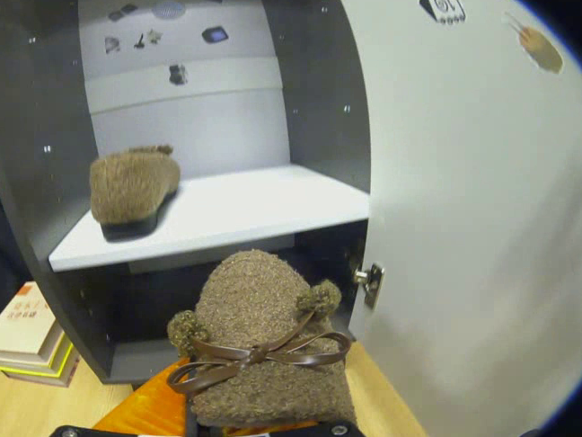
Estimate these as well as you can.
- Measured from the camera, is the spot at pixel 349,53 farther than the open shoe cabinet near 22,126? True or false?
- True.
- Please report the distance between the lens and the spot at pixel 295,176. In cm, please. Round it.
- 43 centimetres.
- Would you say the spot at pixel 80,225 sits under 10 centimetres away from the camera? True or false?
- False.
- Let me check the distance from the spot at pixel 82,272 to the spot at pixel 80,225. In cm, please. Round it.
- 6 centimetres.
